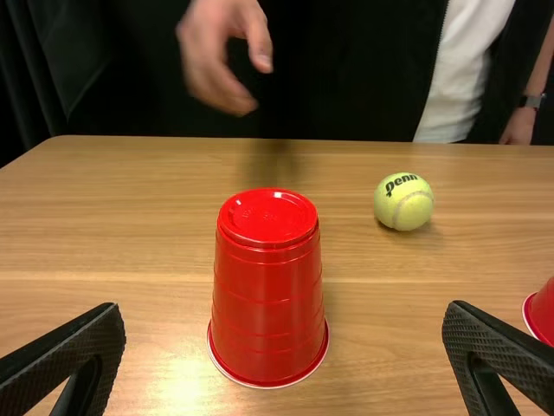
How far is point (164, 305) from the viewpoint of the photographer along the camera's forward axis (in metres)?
0.289

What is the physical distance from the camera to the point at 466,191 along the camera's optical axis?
46.8cm

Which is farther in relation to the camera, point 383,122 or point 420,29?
point 383,122

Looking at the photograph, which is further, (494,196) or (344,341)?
(494,196)

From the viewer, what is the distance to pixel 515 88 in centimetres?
59.7

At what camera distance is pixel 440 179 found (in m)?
0.497

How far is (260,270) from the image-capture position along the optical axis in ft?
0.668

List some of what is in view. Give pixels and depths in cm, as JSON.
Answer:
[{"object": "yellow-green tennis ball", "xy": [404, 202], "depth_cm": 35.4}]

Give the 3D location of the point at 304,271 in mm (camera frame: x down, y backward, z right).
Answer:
(41, -212, 15)

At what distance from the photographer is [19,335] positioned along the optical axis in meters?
0.260

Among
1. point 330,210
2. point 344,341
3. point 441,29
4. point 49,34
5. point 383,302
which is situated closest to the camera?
point 344,341

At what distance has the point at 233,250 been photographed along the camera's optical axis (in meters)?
0.202

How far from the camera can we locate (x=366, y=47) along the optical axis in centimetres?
56.5

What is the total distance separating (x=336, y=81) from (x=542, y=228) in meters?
0.381

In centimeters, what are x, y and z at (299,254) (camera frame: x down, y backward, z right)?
(2.9, -20.4, 1.1)

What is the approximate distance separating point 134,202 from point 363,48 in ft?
1.440

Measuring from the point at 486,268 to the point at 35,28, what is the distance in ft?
2.557

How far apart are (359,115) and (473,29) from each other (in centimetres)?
22.3
